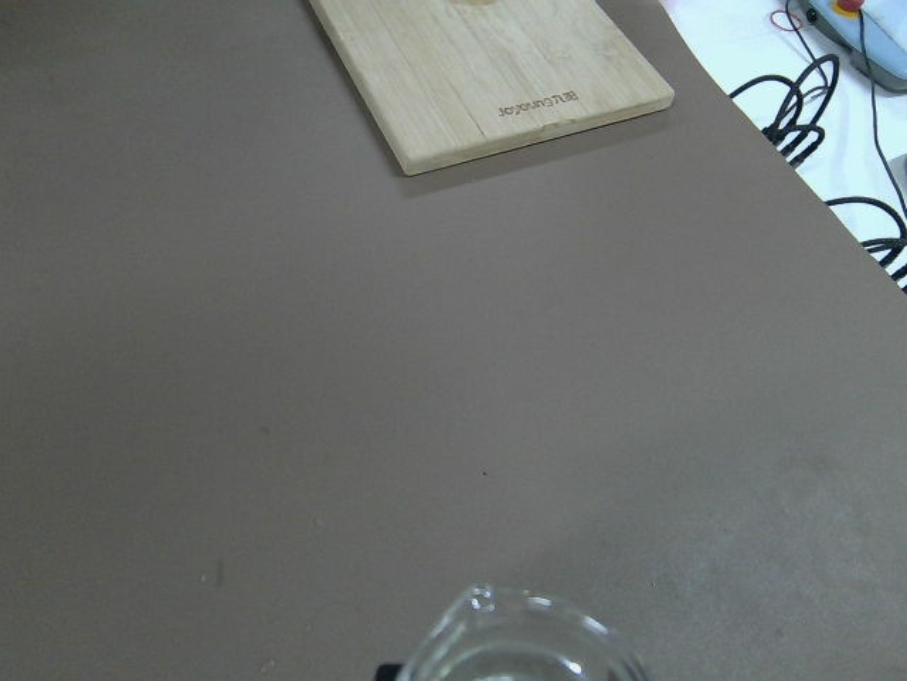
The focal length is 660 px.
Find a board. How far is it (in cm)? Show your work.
Position in the image: (461, 81)
Edges: (357, 87), (669, 87)
Span in the image = 669 − 357 = 312 px
True span ≈ 25.4 cm
Depth = focal length × true span / span in the image = 660 × 25.4 / 312 = 53.7 cm
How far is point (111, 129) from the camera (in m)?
0.47
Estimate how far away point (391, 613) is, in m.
0.33
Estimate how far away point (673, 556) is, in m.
0.36
